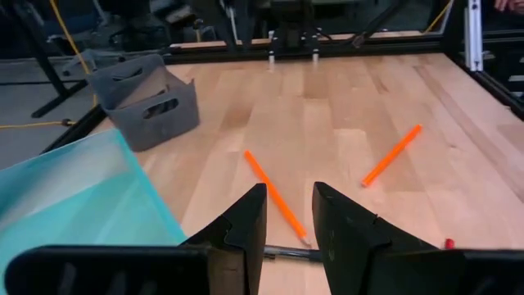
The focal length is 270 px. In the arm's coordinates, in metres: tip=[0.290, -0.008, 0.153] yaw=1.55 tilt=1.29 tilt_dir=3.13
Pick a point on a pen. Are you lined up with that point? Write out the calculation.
Pen: at (282, 252)
Where the gripper would land, going straight down: below the image
Offset right in the image ~ -0.002 m
Offset up in the image ~ 0.076 m
Image right, in the arm's axes = (cos(yaw), sin(yaw)) = (cos(1.55), sin(1.55)) = (0.021, 1.000)
Image up, in the arm's axes = (-sin(yaw), cos(yaw)) = (-1.000, 0.021)
Move = offset right * image right + offset up * image up = -0.002 * (0.021, 1.000) + 0.076 * (-1.000, 0.021) = (-0.076, 0.000) m
New position = tip + move = (0.290, -0.008) + (-0.076, 0.000) = (0.214, -0.008) m
Distance to move = sqrt((-0.076)**2 + 0.000**2) = 0.076 m
Lined up (within 0.02 m)? 0.076 >= 0.02, so no
